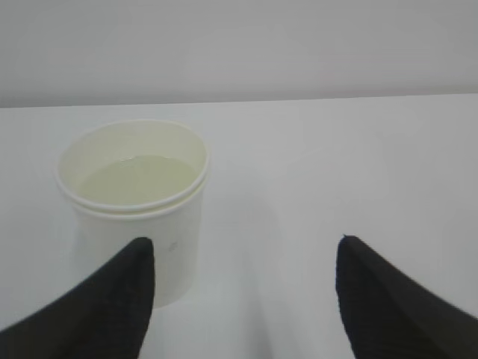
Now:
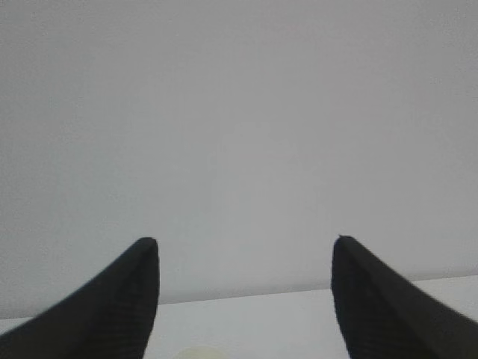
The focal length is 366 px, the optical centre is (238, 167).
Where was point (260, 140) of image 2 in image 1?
out of view
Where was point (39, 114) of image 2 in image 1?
out of view
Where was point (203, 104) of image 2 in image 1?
out of view
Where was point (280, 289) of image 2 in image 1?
[295, 99]
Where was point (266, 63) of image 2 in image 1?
out of view
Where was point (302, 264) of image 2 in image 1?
[332, 58]
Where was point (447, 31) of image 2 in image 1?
out of view
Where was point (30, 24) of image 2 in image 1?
out of view
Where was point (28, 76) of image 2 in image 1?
out of view
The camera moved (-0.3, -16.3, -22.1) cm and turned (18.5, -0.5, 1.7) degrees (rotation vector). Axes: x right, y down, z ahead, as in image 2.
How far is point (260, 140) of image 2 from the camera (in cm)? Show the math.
In image 1: out of view, so can't triangulate
Depth by eye ≈ 57.4 cm
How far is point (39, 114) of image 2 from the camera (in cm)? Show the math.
In image 1: out of view, so can't triangulate
Depth by eye ≈ 51.5 cm
